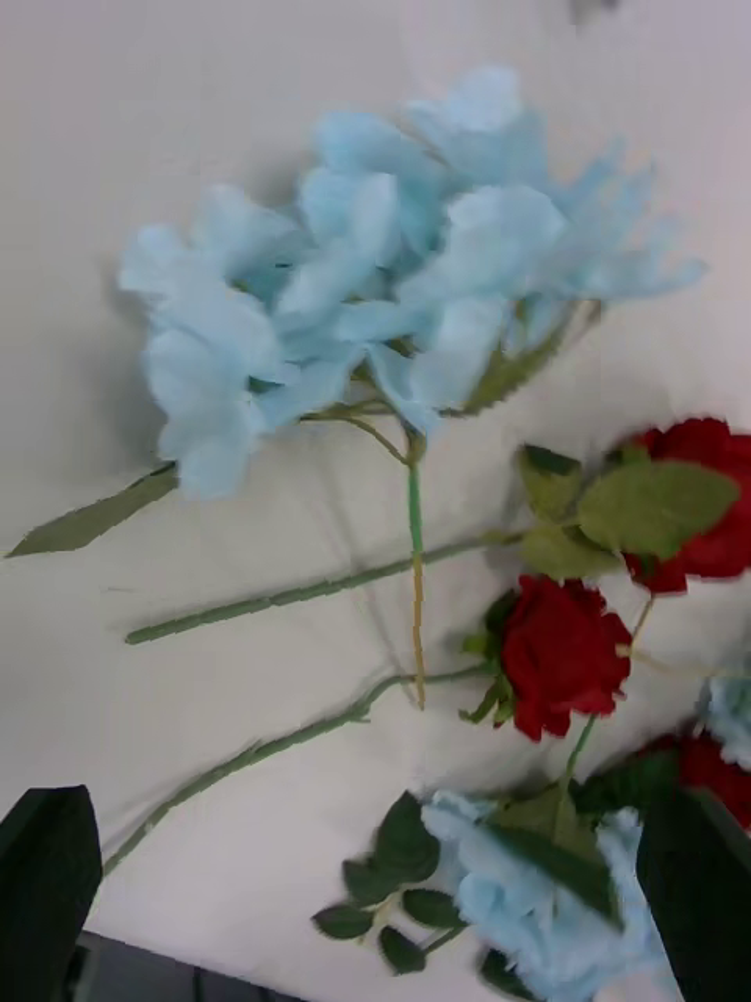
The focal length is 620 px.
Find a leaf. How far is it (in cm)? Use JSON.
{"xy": [665, 506], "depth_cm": 29.0}
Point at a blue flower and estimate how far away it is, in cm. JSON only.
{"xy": [562, 951], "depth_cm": 35.3}
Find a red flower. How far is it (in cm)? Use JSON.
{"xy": [554, 652], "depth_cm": 30.5}
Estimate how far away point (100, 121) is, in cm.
18.4
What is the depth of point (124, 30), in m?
0.18
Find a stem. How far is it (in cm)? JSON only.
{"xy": [359, 711], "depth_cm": 33.4}
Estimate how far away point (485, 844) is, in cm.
35.0
